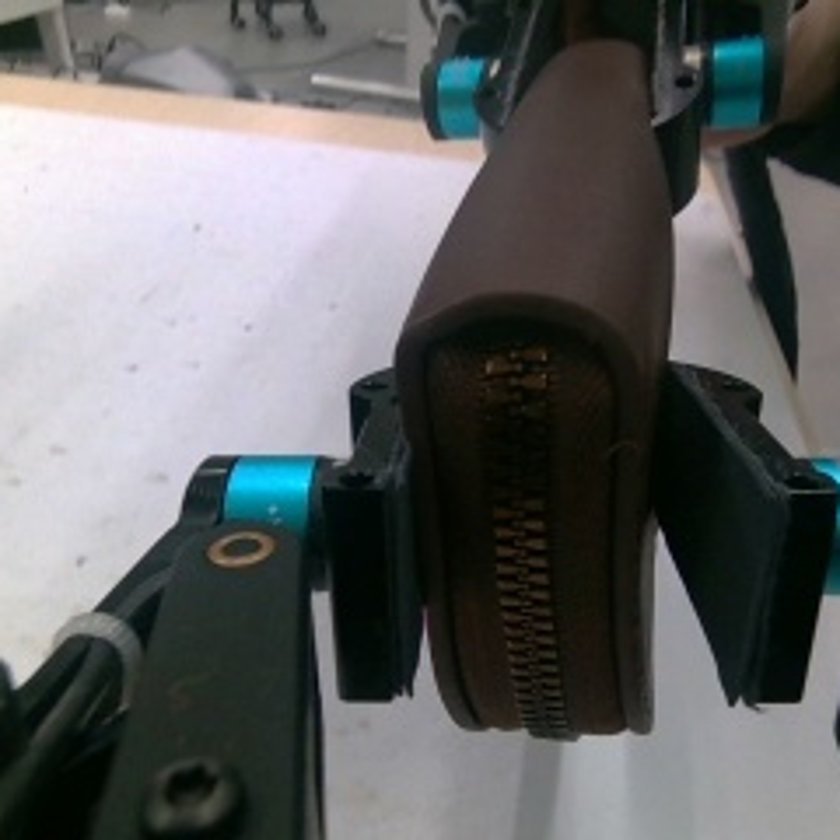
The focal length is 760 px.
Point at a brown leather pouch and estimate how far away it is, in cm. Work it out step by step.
Pixel: (533, 341)
Edge pixels: (399, 380), (657, 393)
Apparent size = √((657 − 399)² + (393 − 380)²) = 258 px
Physical size ≈ 2.9 cm
Distance from the camera = focal length × physical size / apparent size = 760 × 2.9 / 258 = 8.5 cm
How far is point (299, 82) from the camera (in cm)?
255.0
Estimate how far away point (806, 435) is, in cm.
25.8
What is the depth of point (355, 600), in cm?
8.2
